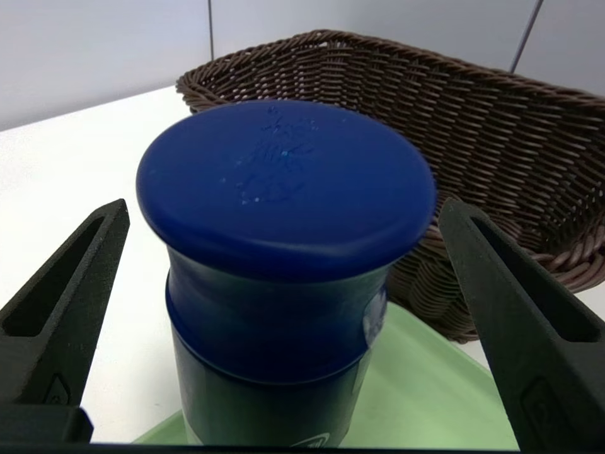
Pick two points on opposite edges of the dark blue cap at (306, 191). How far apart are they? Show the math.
Real size ≈ 4.5 cm
Endpoints: (136, 184), (435, 197)
Size in pixels = √((435 − 136)² + (197 − 184)²) = 299 px
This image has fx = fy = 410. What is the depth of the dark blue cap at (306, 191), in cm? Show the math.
Distance from the camera = focal length × real size / size in pixels = 410 × 4.5 / 299 = 6.2 cm
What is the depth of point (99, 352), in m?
0.246
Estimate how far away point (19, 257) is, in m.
0.309
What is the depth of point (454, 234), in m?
0.111
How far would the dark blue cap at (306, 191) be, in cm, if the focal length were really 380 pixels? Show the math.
Distance from the camera = focal length × real size / size in pixels = 380 × 4.5 / 299 = 5.7 cm
